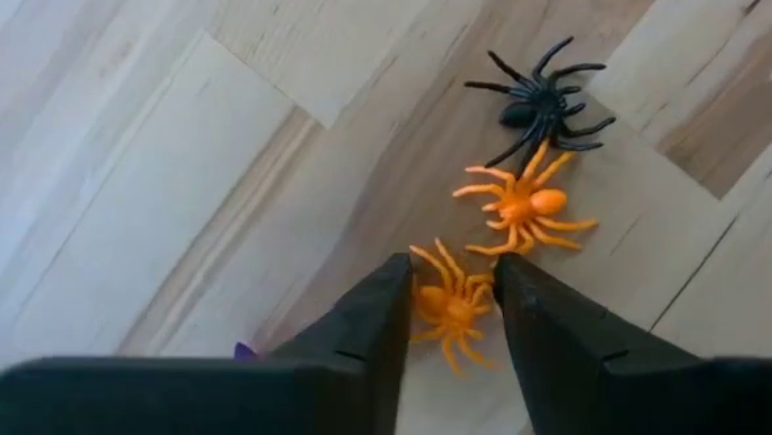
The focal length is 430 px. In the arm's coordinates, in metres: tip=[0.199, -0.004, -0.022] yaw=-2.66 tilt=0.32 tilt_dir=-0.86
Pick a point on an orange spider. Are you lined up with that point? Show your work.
Orange spider: at (450, 306)
Going straight down, the gripper lands at: (462, 276)
Offset right in the image: about -0.003 m
Offset up in the image: about -0.005 m
Image right, in the arm's axes = (cos(yaw), sin(yaw)) = (cos(-2.66), sin(-2.66)) = (-0.886, -0.463)
Image up, in the arm's axes = (-sin(yaw), cos(yaw)) = (0.463, -0.886)
Move = offset right * image right + offset up * image up = -0.003 * (-0.886, -0.463) + (-0.005) * (0.463, -0.886) = (0.000, 0.006) m
Target = tip + move = (0.199, -0.004) + (0.000, 0.006) = (0.199, 0.002) m
Distance to move = sqrt(0.000^2 + 0.006^2) = 0.006 m
Lined up (within 0.02 m)? 0.006 < 0.02, so yes
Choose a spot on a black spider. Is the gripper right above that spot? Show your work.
Black spider: at (541, 93)
Going straight down, the gripper lands at: (462, 276)
Offset right in the image: about 0.019 m
Offset up in the image: about 0.044 m
Image right, in the arm's axes = (cos(yaw), sin(yaw)) = (cos(-2.66), sin(-2.66)) = (-0.886, -0.463)
Image up, in the arm's axes = (-sin(yaw), cos(yaw)) = (0.463, -0.886)
Move = offset right * image right + offset up * image up = 0.019 * (-0.886, -0.463) + 0.044 * (0.463, -0.886) = (0.004, -0.048) m
Target = tip + move = (0.199, -0.004) + (0.004, -0.048) = (0.203, -0.052) m
Distance to move = sqrt(0.004^2 + (-0.048)^2) = 0.048 m
Lined up (within 0.02 m)? 0.048 >= 0.02, so no
